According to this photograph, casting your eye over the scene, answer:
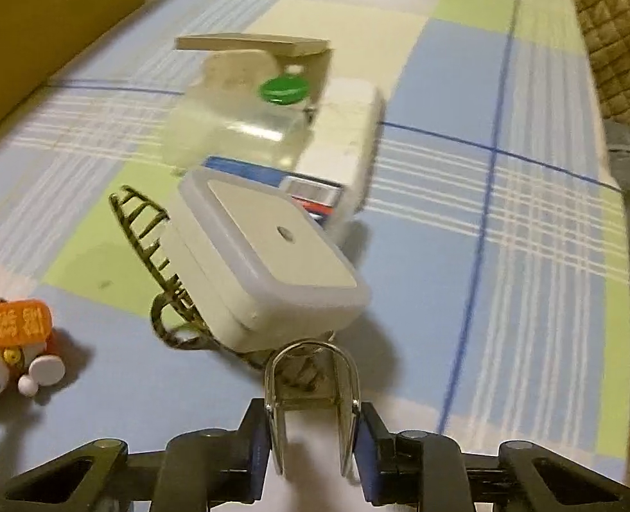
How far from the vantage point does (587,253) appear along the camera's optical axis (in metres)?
0.235

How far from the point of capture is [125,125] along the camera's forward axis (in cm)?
31.8

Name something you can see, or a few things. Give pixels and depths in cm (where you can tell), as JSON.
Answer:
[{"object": "dark wire rack", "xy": [146, 233]}, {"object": "green lid", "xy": [285, 90], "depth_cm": 27.6}, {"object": "white lidded box", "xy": [268, 252], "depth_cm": 12.6}]

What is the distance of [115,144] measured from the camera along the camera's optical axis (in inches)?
12.02

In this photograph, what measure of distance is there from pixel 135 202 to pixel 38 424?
138 mm

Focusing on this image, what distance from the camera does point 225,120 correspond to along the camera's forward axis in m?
0.273

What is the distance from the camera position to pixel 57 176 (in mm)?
291

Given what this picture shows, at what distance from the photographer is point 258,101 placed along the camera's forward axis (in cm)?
27.6

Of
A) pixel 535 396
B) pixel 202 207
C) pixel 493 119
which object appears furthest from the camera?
pixel 493 119

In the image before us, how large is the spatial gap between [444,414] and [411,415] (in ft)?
0.045

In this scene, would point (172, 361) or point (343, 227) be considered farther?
point (343, 227)

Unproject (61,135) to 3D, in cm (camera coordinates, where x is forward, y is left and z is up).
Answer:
(31.8, 18.9, 9.4)

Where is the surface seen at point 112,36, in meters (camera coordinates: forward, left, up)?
(0.409, 0.197, 0.220)

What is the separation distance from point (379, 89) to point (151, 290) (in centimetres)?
20.7

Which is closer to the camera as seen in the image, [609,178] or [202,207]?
[202,207]

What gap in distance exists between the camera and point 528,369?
0.650ft

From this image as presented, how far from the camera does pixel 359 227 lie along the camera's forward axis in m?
0.250

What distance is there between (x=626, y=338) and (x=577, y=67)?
0.261 m
